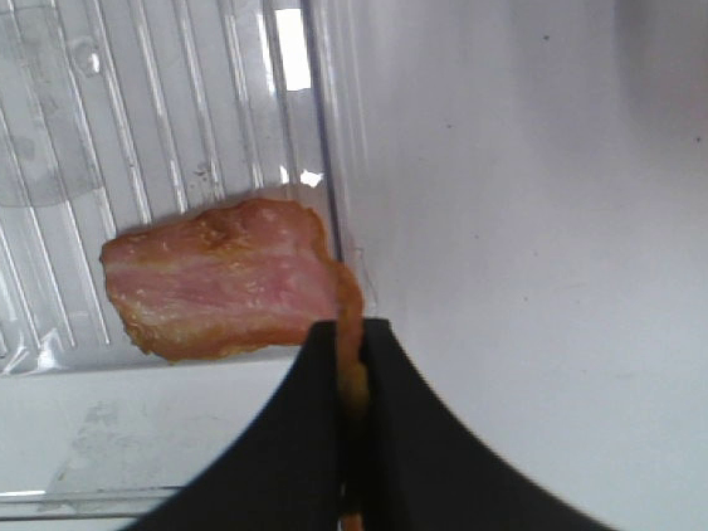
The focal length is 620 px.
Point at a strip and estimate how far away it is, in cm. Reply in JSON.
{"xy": [216, 281], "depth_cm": 17.3}
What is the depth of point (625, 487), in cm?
19.7
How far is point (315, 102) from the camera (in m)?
0.160
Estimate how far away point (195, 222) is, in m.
0.170
